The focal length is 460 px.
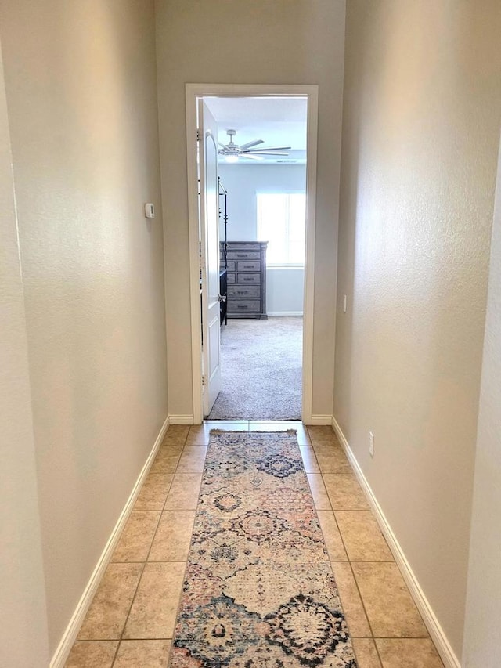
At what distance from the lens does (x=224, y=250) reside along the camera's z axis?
7.97m

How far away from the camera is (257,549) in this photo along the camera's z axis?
2.03 metres

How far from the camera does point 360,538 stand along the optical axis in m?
2.11

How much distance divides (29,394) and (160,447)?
225 cm

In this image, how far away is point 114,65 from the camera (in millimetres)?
2113

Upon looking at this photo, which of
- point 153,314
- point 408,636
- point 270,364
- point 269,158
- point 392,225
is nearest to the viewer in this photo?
point 408,636

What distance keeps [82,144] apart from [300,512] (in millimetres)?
1917

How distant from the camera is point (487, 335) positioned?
982 mm

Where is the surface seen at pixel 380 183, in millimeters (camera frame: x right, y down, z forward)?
(628, -725, 2215)

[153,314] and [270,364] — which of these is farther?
[270,364]

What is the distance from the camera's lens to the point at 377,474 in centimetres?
227

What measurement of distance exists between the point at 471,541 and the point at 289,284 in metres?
7.65

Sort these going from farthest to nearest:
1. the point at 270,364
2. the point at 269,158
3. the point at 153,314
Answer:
the point at 269,158
the point at 270,364
the point at 153,314

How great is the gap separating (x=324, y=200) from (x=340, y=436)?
1.63 meters

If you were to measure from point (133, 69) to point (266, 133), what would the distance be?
3.92 meters

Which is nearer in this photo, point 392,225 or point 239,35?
point 392,225

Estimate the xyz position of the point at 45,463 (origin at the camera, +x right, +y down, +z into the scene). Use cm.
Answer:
(-61, 39, 137)

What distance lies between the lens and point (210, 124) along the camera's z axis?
3.55 meters

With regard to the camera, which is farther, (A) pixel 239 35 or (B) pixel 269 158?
(B) pixel 269 158

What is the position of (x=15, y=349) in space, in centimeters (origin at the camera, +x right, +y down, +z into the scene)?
(-46, 3, 89)

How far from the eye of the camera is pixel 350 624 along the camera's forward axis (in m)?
1.62

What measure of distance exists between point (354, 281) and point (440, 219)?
125 centimetres

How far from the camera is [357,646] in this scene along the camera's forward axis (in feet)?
5.02
